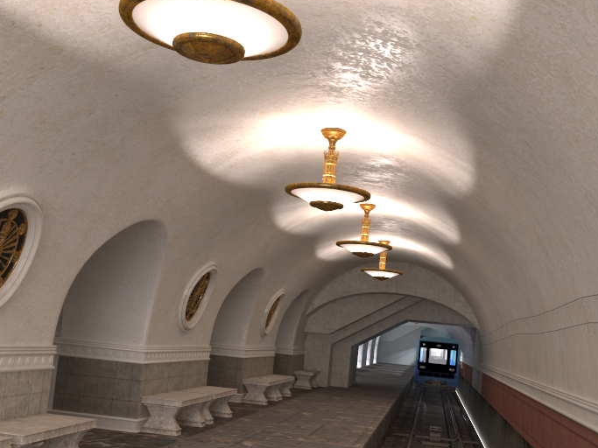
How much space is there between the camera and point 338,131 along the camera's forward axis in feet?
29.8

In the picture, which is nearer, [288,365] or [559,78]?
[559,78]

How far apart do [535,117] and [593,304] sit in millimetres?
2124

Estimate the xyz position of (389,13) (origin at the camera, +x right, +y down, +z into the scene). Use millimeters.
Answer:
(635, -1477, 5537)

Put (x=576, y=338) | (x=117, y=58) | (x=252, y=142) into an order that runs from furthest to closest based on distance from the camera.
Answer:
(x=252, y=142)
(x=576, y=338)
(x=117, y=58)

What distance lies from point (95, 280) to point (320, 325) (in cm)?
1365

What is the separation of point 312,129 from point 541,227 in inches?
116

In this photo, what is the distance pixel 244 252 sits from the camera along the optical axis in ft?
45.7

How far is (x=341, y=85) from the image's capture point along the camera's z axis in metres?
7.51

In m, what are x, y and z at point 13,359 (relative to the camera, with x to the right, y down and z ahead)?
(-2.81, 1.33, 7.65)

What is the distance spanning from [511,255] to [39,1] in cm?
707

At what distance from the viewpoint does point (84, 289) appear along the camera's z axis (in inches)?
444

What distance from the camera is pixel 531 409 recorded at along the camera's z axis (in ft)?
37.6

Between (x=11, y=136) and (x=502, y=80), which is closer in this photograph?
(x=502, y=80)

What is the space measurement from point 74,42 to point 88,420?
4.07 meters

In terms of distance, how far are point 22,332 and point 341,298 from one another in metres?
16.6

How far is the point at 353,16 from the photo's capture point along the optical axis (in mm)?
5809

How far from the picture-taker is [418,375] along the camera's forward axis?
38.2m

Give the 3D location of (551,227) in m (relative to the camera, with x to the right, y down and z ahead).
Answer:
(2.37, 0.03, 7.26)

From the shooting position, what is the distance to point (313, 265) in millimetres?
19359

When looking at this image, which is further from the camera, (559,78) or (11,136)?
(11,136)

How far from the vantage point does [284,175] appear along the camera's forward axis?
1114 cm

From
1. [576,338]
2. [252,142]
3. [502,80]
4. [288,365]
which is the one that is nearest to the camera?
[502,80]
